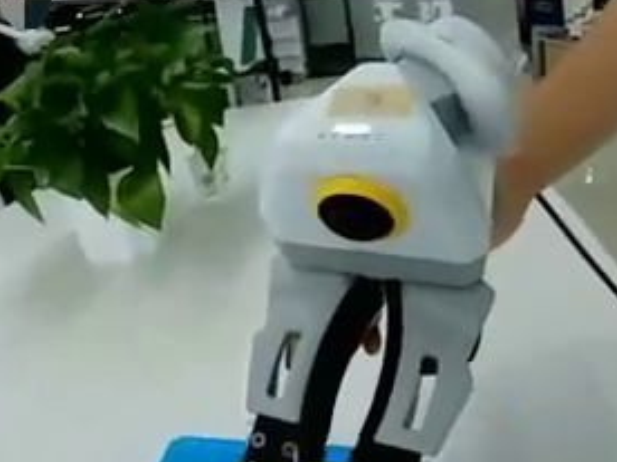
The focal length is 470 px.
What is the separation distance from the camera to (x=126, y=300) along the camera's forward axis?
51.2 centimetres

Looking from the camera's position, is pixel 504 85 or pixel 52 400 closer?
pixel 504 85

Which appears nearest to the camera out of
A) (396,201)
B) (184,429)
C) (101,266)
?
(396,201)

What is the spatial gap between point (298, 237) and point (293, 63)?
227.64 inches

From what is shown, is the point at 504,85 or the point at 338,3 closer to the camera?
the point at 504,85

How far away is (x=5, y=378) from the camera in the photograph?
15.43 inches

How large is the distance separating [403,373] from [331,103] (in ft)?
0.29

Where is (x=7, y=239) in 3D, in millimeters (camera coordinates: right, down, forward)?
(-578, 11, 779)

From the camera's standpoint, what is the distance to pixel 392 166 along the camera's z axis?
124 mm

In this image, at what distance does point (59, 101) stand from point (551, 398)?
564 millimetres

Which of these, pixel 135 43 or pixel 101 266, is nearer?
pixel 135 43

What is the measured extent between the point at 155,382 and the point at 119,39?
1.382 feet

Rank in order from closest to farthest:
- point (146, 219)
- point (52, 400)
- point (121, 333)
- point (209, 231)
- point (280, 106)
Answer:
1. point (52, 400)
2. point (121, 333)
3. point (146, 219)
4. point (209, 231)
5. point (280, 106)

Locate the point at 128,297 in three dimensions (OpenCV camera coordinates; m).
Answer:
(-0.208, 0.076, 0.516)

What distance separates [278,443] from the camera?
152 mm

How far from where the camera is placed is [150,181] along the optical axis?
1.696 ft

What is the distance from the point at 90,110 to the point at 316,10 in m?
5.52

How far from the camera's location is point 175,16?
556mm

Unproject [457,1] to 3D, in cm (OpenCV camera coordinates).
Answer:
(187.8, -290.7, 524.3)

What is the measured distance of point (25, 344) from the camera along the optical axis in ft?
1.47

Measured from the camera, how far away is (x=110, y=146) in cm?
48.6

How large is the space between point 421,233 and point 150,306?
41.9 cm

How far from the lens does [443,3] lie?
5266 millimetres
